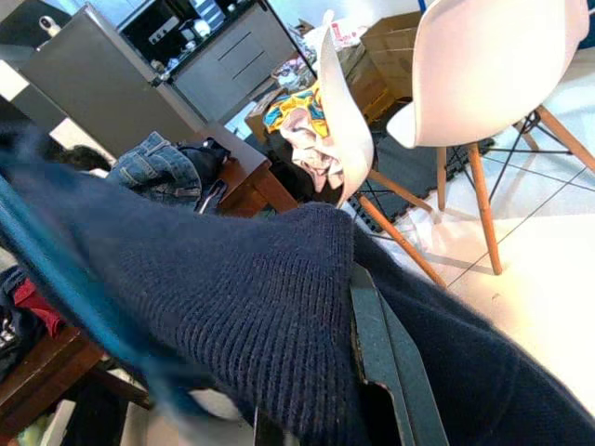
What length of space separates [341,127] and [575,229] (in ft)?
2.216

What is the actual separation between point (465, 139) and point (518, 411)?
2.743 feet

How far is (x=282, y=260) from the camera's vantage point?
0.090 metres

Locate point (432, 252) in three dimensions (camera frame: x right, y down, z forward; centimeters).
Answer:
(43.5, 11.0, 119.6)

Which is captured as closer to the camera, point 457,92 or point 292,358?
point 292,358

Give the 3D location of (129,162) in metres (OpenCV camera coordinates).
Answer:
(-0.334, -0.111, 0.748)

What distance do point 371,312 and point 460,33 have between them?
0.721 meters

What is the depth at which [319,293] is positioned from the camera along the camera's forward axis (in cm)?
7.8

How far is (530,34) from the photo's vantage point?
0.687 metres

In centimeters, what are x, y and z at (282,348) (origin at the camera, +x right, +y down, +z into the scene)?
(-0.3, 2.3, 6.7)

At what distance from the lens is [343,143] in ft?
2.900

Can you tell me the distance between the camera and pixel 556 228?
1.009 metres

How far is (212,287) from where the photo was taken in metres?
0.085

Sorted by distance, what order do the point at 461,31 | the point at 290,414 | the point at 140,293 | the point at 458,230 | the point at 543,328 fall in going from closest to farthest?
the point at 290,414, the point at 140,293, the point at 461,31, the point at 543,328, the point at 458,230

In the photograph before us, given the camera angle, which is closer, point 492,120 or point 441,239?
point 492,120

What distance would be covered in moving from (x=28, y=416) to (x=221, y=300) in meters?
0.911

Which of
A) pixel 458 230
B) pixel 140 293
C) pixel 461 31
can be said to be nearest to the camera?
pixel 140 293

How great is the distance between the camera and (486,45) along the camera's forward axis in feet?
2.227

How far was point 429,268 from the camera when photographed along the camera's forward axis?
104.2cm

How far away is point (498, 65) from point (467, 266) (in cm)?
58.0

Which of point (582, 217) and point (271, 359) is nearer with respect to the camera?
point (271, 359)

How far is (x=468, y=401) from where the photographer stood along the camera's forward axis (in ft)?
0.335
